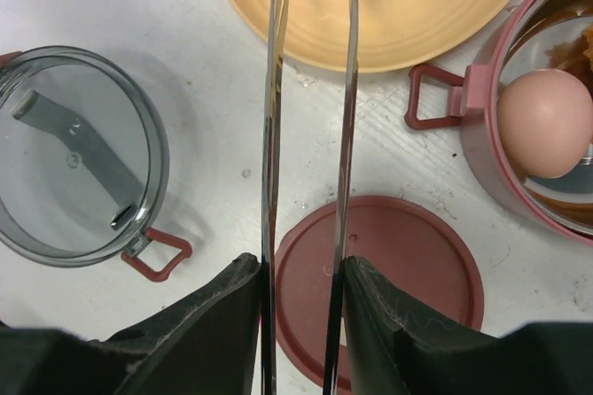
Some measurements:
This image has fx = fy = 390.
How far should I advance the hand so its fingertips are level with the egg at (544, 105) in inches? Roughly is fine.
3

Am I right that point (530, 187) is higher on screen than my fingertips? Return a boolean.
True

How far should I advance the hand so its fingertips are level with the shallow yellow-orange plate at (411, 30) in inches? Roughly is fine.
6

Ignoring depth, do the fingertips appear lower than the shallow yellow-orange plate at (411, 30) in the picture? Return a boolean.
True

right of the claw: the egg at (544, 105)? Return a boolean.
True

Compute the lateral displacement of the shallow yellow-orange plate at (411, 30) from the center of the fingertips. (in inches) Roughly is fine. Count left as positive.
-3

